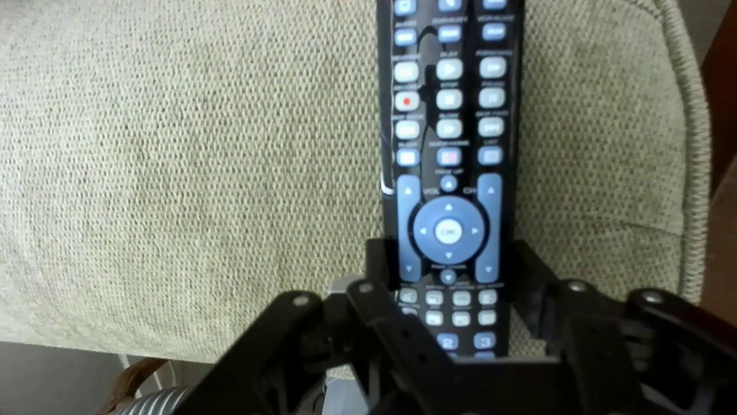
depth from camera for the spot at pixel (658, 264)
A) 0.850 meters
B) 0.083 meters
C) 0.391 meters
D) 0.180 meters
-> D
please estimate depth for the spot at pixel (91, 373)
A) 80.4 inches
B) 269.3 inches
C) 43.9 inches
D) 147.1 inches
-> C
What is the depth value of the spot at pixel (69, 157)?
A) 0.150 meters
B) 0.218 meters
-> B
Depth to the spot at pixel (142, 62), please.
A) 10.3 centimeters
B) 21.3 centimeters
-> B
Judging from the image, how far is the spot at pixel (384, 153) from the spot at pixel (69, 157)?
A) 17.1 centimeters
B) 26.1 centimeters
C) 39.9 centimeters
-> A
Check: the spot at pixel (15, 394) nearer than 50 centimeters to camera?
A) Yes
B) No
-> B
